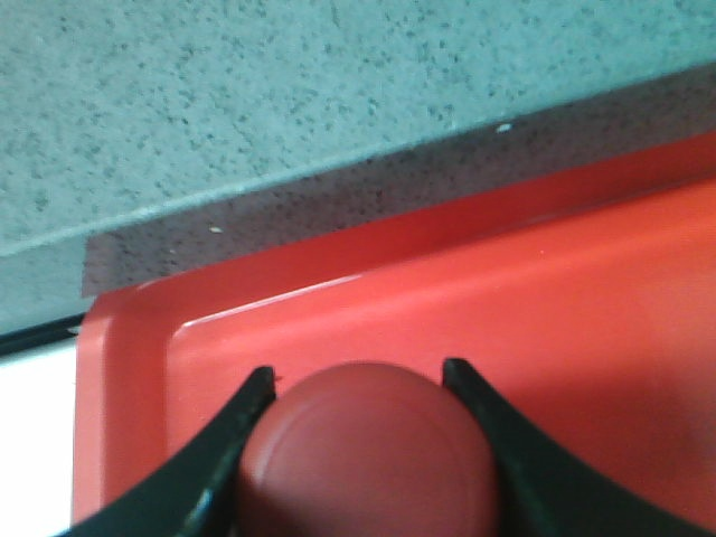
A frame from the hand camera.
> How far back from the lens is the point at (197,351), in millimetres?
Roughly 244 millimetres
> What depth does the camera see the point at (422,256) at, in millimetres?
Roughly 234 millimetres
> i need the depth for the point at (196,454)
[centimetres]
Roughly 8.1 centimetres
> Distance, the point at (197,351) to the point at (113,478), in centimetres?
Roughly 5.8 centimetres
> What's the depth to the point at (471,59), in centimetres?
Roughly 16.3 centimetres
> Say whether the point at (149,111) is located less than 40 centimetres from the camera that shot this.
Yep
